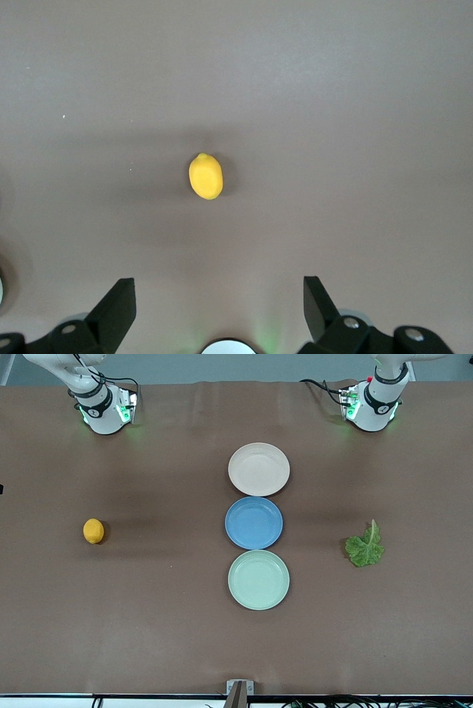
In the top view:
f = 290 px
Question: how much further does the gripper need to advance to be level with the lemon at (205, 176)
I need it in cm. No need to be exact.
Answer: 36 cm

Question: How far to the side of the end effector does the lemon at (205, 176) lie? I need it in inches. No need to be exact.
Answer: left by 2 in

